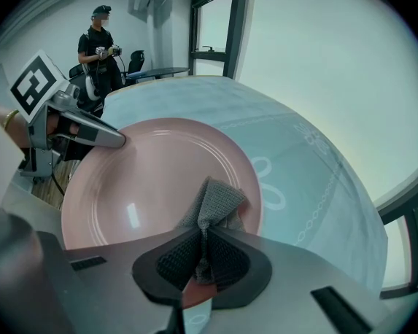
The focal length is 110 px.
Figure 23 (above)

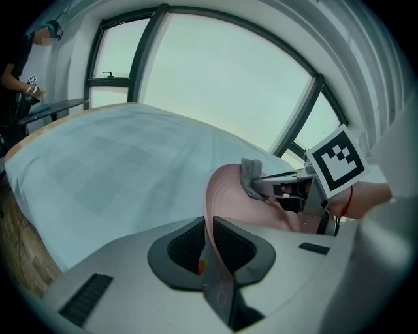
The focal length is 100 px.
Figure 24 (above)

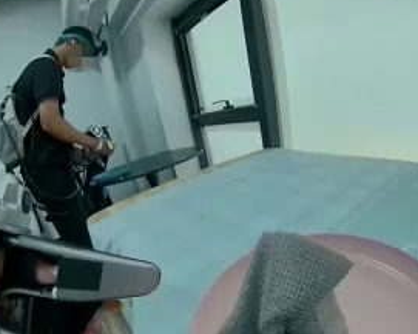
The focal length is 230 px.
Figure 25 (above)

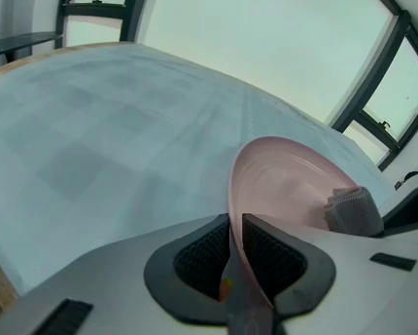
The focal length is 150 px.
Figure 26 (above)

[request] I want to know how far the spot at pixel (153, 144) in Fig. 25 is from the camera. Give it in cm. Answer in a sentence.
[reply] Relative to the camera, the spot at pixel (153, 144) in Fig. 25 sits at a depth of 234.3cm.
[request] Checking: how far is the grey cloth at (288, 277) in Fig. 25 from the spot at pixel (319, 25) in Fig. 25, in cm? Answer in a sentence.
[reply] Taking depth into account, the grey cloth at (288, 277) in Fig. 25 and the spot at pixel (319, 25) in Fig. 25 are 124.8cm apart.
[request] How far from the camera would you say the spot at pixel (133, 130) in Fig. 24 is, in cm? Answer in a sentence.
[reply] The spot at pixel (133, 130) in Fig. 24 is at a depth of 22.5cm.
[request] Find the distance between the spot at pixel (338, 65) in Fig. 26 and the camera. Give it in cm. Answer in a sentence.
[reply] The spot at pixel (338, 65) in Fig. 26 has a depth from the camera of 57.5cm.
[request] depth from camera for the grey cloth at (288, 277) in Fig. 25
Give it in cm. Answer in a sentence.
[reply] Measured from the camera, the grey cloth at (288, 277) in Fig. 25 is 9.6cm away.
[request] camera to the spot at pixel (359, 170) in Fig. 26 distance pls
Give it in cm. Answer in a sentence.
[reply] The camera depth at the spot at pixel (359, 170) in Fig. 26 is 32.0cm.
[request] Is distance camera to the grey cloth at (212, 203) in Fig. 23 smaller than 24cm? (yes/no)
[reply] yes
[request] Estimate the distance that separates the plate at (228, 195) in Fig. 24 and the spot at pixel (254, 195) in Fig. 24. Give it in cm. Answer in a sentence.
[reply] Measured in 3D, the distance from the plate at (228, 195) in Fig. 24 to the spot at pixel (254, 195) in Fig. 24 is 6.2cm.
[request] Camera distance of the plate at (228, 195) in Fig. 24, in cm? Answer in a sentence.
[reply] The z-distance from the camera to the plate at (228, 195) in Fig. 24 is 16.7cm.
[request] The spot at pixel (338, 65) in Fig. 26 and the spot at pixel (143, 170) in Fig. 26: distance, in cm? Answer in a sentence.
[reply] The estimated distance from the spot at pixel (143, 170) in Fig. 26 to the spot at pixel (338, 65) in Fig. 26 is 118.1cm.
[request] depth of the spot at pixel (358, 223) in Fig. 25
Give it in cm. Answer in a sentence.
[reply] The z-distance from the camera to the spot at pixel (358, 223) in Fig. 25 is 31.7cm.
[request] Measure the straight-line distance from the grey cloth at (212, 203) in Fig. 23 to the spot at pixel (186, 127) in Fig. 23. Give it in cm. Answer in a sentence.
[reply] The actual distance between the grey cloth at (212, 203) in Fig. 23 and the spot at pixel (186, 127) in Fig. 23 is close to 14.0cm.
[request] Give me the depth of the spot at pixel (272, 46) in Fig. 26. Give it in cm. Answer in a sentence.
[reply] The spot at pixel (272, 46) in Fig. 26 is at a depth of 63.8cm.
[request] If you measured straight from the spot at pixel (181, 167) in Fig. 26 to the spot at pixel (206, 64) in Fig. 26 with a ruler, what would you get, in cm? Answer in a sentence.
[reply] The spot at pixel (181, 167) in Fig. 26 and the spot at pixel (206, 64) in Fig. 26 sit about 93.4cm from each other.
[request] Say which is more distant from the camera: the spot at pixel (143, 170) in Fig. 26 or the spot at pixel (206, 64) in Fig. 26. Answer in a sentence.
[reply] From the camera's viewpoint, the farther of the spot at pixel (143, 170) in Fig. 26 and the spot at pixel (206, 64) in Fig. 26 is the spot at pixel (206, 64) in Fig. 26.
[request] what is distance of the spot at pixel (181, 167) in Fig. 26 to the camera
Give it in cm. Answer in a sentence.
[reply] Measured from the camera, the spot at pixel (181, 167) in Fig. 26 is 15.4cm away.
